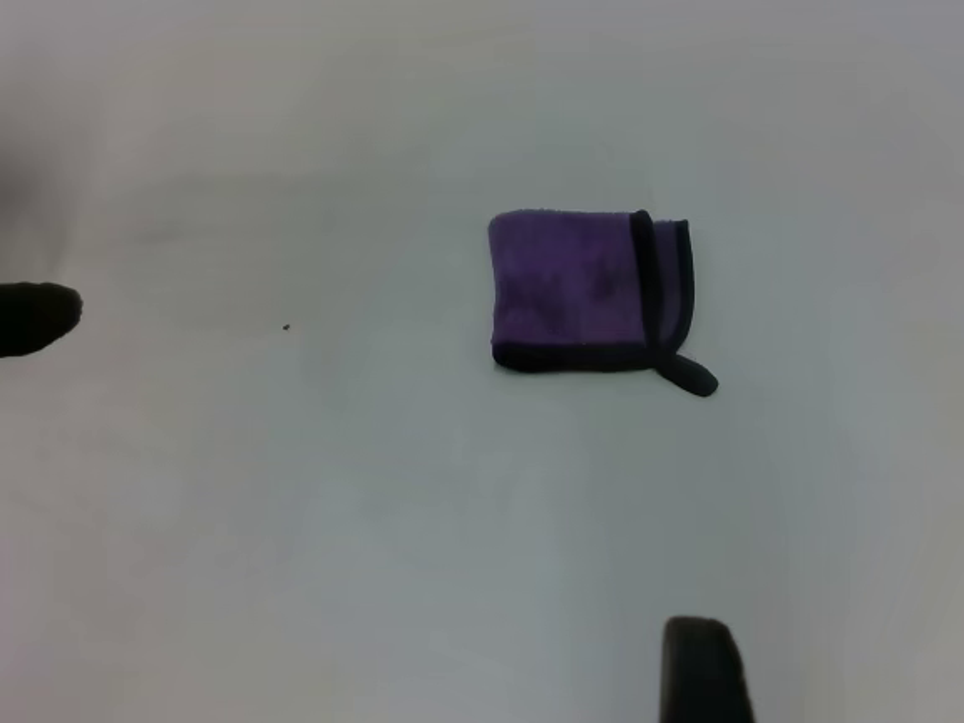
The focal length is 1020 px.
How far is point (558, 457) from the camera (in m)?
0.55
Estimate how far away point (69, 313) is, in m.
0.60
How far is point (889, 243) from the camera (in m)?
0.63
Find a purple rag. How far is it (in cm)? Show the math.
Position in the image: (593, 285)
Opposite edges: (496, 303), (693, 303)
Span in the image = 693 - 496 = 197 px
Actual span ≈ 11.5 cm
Depth = focal length × actual span / span in the image = 1020 × 11.5 / 197 = 59.5 cm
